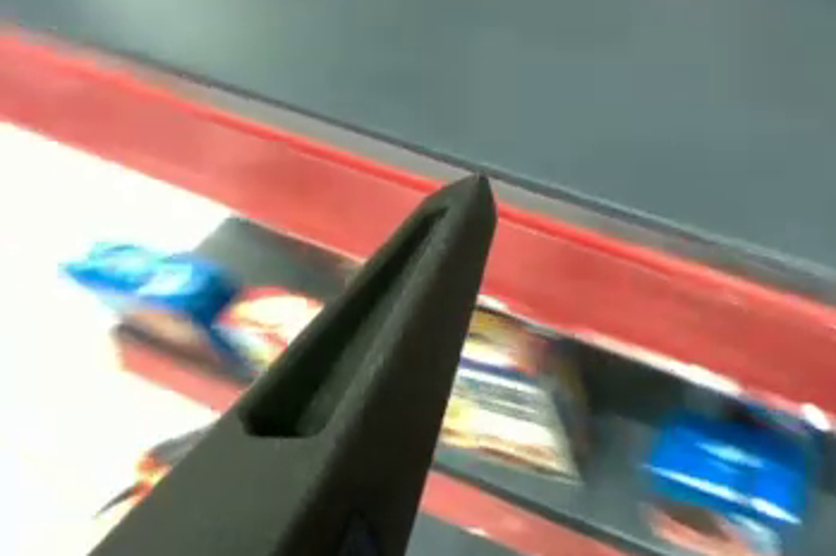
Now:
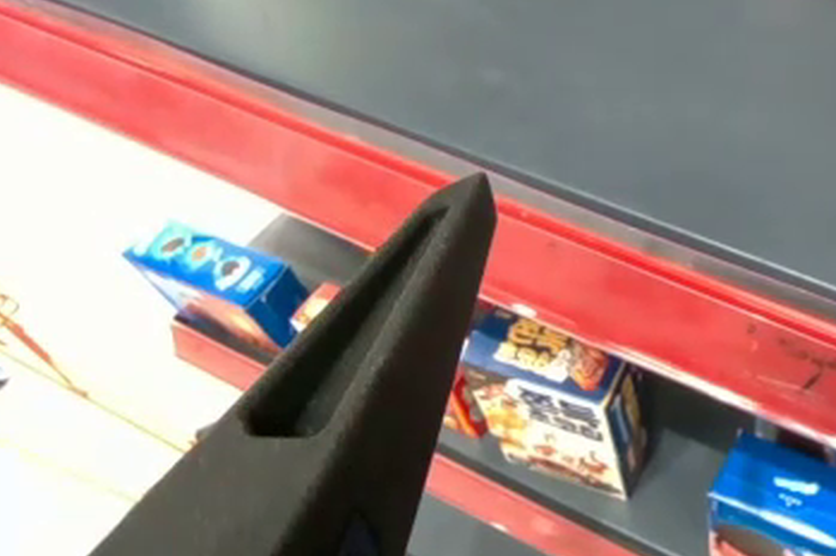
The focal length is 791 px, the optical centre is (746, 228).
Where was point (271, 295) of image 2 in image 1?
[211, 300]
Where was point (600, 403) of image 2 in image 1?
[544, 389]
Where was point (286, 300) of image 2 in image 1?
[218, 304]
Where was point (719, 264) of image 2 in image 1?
[622, 232]
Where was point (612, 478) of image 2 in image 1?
[562, 463]
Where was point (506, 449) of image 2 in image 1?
[448, 439]
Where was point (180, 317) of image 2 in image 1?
[124, 326]
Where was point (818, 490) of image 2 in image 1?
[763, 463]
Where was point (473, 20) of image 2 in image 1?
[381, 7]
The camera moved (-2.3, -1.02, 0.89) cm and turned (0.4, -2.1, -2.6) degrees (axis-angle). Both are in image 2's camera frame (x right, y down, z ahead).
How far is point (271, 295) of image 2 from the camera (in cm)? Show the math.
In image 1: (211, 300)
Lens distortion: small
Without the rotation = (211, 300) rotated by (-0.4, 2.1, 2.6) degrees = (249, 281)
Parallax in x = 249 − 271 = -22 px
Pixels from centre = 249 − 746 = -497 px
Depth = (focal length × move right − pixels from centre × move ahead) / parallax = (791 × (-2.3) − (-497) × 0.89) / (-22) = (-1819.3 − (-442.33)) / (-22) = -1376.97 / (-22) = 62.6 cm
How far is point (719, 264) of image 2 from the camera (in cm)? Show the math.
In image 1: (622, 232)
Lens distortion: small
Without the rotation = (622, 232) rotated by (-0.4, 2.1, 2.6) degrees = (651, 233)
Parallax in x = 651 − 719 = -68 px
Pixels from centre = 651 − 746 = -95 px
Depth = (focal length × move right − pixels from centre × move ahead) / parallax = (791 × (-2.3) − (-95) × 0.89) / (-68) = (-1819.3 − (-84.55)) / (-68) = -1734.75 / (-68) = 25.5 cm
